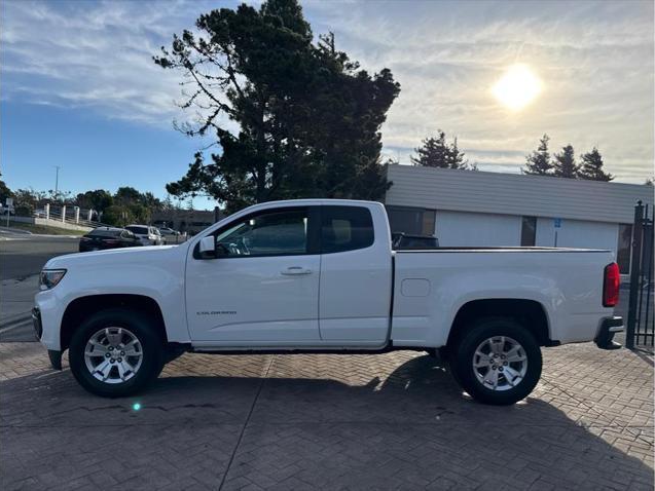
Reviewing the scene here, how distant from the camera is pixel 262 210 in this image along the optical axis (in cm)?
528

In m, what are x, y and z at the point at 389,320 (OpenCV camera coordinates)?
(0.61, 0.75, 5.06)

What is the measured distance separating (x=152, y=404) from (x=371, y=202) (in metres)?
2.97

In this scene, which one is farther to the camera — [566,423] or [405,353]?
[405,353]

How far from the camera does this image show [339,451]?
13.1ft

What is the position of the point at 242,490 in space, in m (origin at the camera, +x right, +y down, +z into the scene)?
(-0.57, 1.63, 3.40)

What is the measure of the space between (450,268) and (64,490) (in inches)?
144

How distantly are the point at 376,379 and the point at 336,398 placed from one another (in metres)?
0.86

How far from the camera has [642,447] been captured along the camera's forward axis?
13.8ft

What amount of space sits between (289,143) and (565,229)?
13734 millimetres

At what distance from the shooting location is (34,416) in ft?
15.1

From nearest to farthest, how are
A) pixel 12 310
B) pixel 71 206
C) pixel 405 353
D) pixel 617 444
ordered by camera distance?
pixel 617 444
pixel 405 353
pixel 12 310
pixel 71 206

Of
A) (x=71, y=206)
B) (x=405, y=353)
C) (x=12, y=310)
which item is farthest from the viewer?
(x=71, y=206)

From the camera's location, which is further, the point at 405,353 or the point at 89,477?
the point at 405,353

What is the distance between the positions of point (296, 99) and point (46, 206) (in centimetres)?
4731

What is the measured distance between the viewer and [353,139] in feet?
72.2

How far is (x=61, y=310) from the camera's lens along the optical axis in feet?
16.5

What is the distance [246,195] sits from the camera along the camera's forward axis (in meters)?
22.1

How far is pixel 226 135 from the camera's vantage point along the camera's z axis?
811 inches

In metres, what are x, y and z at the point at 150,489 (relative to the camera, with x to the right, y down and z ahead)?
(-1.17, 1.62, 3.39)

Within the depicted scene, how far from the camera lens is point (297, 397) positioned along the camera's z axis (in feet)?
17.2

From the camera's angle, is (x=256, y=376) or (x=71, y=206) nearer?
(x=256, y=376)

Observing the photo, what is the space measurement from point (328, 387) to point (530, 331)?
222 centimetres
